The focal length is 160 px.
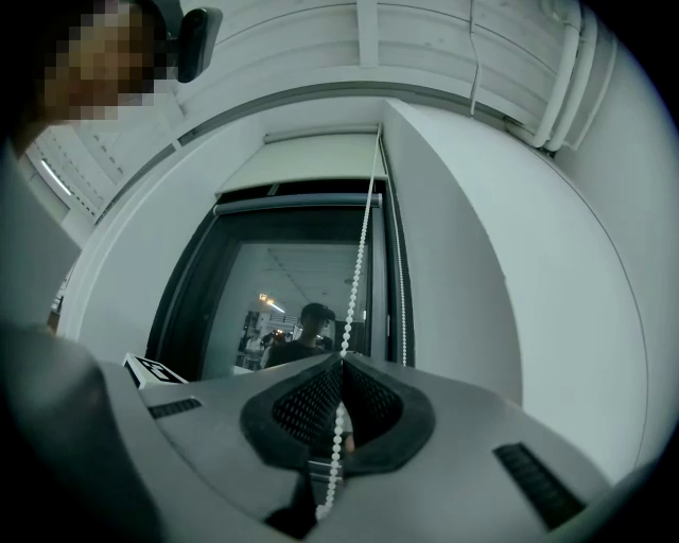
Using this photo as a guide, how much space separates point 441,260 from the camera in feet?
0.690

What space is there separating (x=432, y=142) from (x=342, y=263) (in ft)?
1.143

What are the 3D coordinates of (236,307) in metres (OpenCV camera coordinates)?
(-0.298, 0.100, 0.407)

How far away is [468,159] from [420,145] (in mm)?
112

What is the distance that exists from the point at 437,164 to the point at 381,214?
31.1 centimetres

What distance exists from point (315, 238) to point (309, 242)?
25 millimetres

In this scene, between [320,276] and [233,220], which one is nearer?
[320,276]

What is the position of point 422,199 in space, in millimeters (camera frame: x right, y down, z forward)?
(163, -143, 280)

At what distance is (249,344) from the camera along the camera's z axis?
35.8cm

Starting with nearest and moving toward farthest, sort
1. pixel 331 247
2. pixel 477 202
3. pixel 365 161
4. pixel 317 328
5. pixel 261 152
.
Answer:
pixel 477 202 < pixel 317 328 < pixel 331 247 < pixel 365 161 < pixel 261 152

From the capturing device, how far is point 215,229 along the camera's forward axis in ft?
1.819

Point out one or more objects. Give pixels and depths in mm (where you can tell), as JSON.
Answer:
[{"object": "dark window", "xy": [286, 307]}, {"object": "rolled blind", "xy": [309, 164], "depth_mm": 620}, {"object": "white bead chain", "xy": [361, 250]}]

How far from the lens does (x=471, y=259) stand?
5.50 inches

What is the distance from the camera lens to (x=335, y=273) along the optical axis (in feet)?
1.423

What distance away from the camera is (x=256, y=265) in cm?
46.5

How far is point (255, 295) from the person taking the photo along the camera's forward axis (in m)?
0.419

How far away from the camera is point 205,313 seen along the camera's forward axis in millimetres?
397

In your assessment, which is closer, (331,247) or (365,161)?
(331,247)
